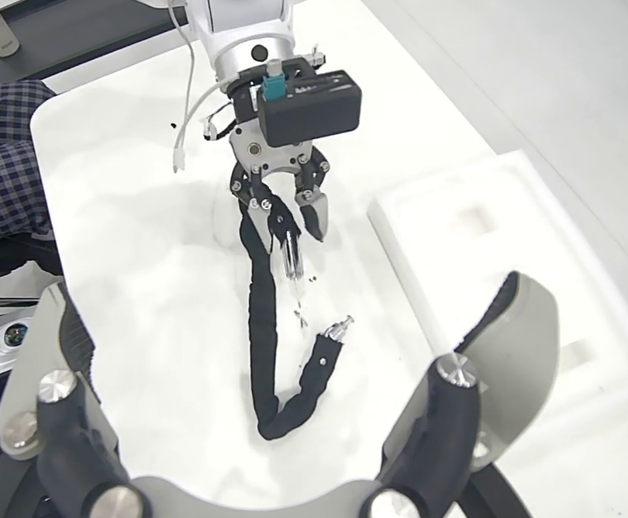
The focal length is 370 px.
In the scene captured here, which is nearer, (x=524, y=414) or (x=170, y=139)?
(x=524, y=414)

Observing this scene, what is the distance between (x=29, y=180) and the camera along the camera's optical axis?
23.08 inches

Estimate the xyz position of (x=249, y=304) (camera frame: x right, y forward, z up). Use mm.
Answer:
(-79, 432, -54)

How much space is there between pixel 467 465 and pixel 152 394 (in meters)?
0.415

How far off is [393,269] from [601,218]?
1.079 metres

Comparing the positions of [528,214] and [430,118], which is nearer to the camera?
[528,214]

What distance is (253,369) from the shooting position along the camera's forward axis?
407 mm

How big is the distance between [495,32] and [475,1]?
19.6 cm

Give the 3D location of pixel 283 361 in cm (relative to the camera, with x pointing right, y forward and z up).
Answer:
(-3.8, 42.6, -12.0)

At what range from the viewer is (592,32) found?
1.515 metres

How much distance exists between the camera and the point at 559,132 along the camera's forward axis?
1.317 metres

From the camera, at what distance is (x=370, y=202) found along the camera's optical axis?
18.79 inches

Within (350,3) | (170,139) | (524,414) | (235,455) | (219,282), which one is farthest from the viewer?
(350,3)

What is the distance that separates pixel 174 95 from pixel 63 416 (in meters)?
0.594

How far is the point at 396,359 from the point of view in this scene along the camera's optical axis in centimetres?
43.3

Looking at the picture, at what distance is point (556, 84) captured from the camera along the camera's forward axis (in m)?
1.399

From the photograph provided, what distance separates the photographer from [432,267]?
17.17 inches

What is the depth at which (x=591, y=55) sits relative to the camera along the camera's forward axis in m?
1.465

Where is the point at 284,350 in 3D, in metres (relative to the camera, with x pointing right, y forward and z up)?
(-0.038, 0.431, -0.108)

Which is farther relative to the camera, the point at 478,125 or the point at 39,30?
the point at 478,125

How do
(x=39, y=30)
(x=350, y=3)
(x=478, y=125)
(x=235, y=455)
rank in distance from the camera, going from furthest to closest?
(x=478, y=125) > (x=39, y=30) > (x=350, y=3) > (x=235, y=455)

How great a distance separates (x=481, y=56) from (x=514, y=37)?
18.7cm

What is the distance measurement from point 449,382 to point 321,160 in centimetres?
30.1
